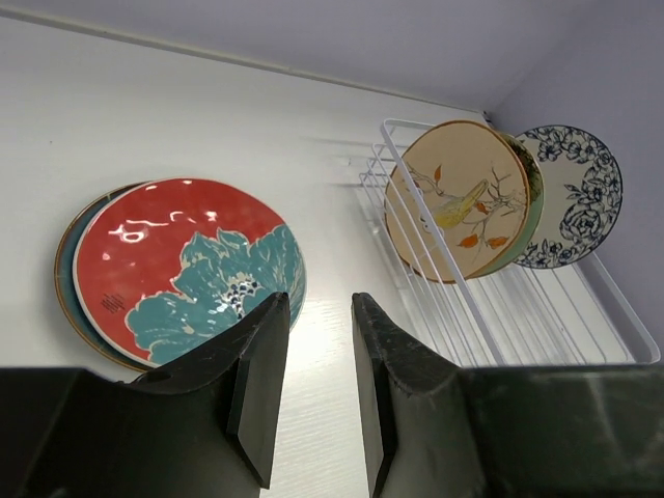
So how far away from us is the tan plate at (457,197) in this picture? I need it in metres.
Answer:
0.492 m
Give the depth of the teal flower at (187,259) relative to the camera. I need it in metres.
Answer:
0.397 m
nearer the camera? pixel (359,279) or pixel (315,455)
Answer:
pixel (315,455)
Please report the distance between the lens and pixel (410,289). I need it in metres.
Answer:
0.550 m
pixel (369,284) further than 0.3 m from cam
Answer:
yes
Camera distance of pixel (629,113)? I need it in metres.
Answer:
0.733 m
Depth of pixel (192,104) minus depth of pixel (194,213)? I need it in metres.
Answer:
0.126 m
